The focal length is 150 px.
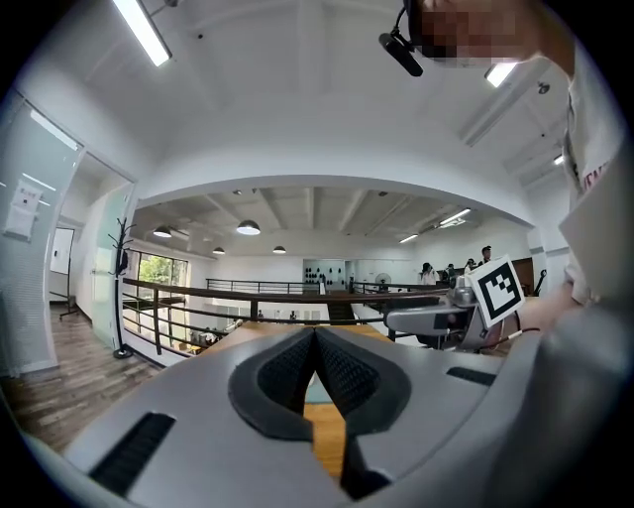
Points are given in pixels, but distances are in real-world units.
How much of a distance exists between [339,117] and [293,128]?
0.66 meters

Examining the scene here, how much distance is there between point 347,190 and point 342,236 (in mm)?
2304

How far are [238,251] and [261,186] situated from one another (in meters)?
5.42

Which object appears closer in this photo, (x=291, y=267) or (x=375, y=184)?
(x=375, y=184)

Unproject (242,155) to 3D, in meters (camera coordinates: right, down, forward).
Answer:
(-0.861, -1.186, 1.486)

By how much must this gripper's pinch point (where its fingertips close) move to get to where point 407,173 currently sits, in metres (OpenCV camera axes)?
(1.091, -1.021, 1.366)

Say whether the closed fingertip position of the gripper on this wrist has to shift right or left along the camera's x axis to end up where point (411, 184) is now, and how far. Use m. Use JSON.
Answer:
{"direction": "right", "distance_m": 1.100}

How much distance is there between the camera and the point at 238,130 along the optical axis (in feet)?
5.18

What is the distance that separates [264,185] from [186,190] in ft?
3.42

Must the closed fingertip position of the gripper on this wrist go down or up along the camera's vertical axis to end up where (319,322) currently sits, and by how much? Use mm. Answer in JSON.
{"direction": "down", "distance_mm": 549}

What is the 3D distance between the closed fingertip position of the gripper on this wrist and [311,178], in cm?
160.2

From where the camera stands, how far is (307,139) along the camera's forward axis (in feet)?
4.99

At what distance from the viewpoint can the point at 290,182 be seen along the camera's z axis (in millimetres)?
1524

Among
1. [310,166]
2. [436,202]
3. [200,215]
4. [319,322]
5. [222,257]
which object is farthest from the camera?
[222,257]

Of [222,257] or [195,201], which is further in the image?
[222,257]

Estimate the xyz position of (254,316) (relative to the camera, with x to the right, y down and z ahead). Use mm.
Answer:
(-541, 547, 1231)

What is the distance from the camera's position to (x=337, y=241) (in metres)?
6.27

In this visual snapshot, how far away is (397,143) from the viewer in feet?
5.13

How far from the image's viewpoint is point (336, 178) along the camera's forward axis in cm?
146.1

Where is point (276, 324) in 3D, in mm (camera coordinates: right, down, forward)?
(-293, 544, 1081)

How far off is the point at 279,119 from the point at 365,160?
129.2 centimetres

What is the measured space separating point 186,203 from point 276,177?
4.84 meters

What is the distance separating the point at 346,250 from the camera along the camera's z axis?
20.274 feet

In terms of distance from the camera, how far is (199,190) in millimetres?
1505

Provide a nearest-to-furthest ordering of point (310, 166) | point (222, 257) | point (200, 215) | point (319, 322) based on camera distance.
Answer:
1. point (319, 322)
2. point (310, 166)
3. point (200, 215)
4. point (222, 257)

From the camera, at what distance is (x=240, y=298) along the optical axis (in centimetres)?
125.5

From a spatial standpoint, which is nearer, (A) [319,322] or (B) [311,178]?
(A) [319,322]
